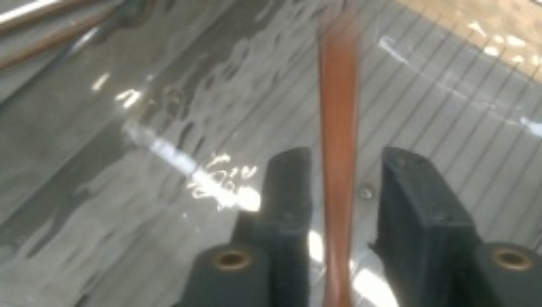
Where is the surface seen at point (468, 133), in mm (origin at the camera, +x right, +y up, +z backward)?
(101, 10, -229)

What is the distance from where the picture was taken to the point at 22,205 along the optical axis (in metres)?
0.152

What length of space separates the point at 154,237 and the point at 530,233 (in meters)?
0.174

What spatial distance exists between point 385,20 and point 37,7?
0.664 ft

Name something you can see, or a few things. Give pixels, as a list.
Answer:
- reddish-brown wooden spoon (338, 218)

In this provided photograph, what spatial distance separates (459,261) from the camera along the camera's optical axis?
0.223 ft

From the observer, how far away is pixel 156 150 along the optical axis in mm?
202

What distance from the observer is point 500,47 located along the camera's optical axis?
0.248 m

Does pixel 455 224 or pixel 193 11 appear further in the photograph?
pixel 193 11

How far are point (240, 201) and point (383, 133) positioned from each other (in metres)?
0.080

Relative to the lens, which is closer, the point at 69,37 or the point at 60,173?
the point at 60,173

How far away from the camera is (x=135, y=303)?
0.208 m

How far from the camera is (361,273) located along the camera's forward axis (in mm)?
205

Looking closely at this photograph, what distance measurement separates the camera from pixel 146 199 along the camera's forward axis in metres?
0.212

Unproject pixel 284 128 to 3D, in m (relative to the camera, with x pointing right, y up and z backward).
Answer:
(0.008, 0.013, -0.238)

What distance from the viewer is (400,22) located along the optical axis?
0.859 ft

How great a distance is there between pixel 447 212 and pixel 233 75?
0.178 m

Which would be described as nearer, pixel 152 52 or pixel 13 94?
pixel 13 94
